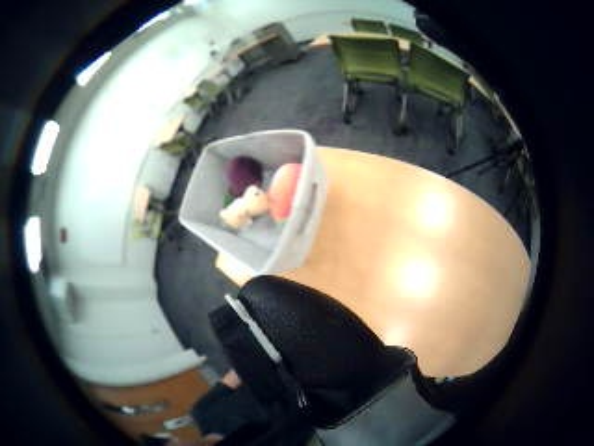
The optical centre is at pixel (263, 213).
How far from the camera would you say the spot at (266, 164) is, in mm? About 388mm
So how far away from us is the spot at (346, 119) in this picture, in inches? About 42.2in
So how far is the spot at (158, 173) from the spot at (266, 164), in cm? About 285.7cm
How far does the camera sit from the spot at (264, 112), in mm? About 1724mm
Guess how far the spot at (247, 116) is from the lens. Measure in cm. About 188.9cm
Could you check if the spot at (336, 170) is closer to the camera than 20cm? No
